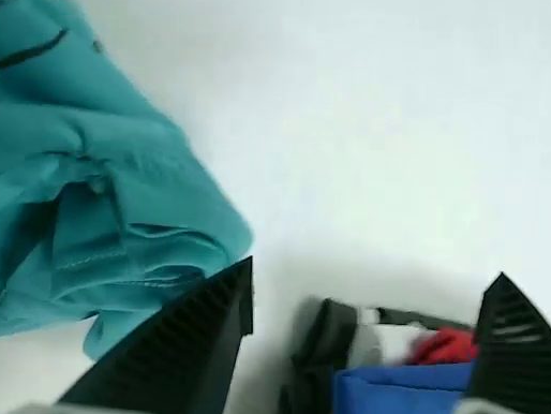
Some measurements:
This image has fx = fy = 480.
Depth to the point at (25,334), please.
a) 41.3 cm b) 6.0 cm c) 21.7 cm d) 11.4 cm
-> c) 21.7 cm
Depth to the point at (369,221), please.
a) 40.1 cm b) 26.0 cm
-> b) 26.0 cm
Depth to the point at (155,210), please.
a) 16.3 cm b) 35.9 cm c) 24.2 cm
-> a) 16.3 cm
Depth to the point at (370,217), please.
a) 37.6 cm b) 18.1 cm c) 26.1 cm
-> c) 26.1 cm
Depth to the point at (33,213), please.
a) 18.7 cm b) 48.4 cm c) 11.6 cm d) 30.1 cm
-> a) 18.7 cm
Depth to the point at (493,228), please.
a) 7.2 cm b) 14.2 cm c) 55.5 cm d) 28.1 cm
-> d) 28.1 cm
